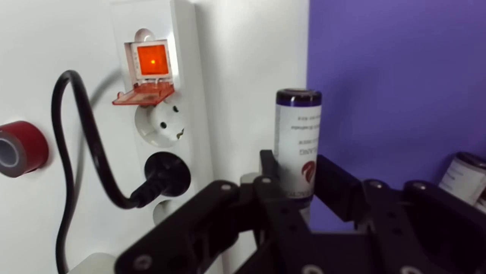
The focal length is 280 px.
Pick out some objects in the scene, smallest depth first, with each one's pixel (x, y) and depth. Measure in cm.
purple mat: [402, 83], 20.4 cm
black power plug: [166, 174], 21.3 cm
white power strip: [177, 125], 22.6 cm
red tape roll: [24, 148], 27.1 cm

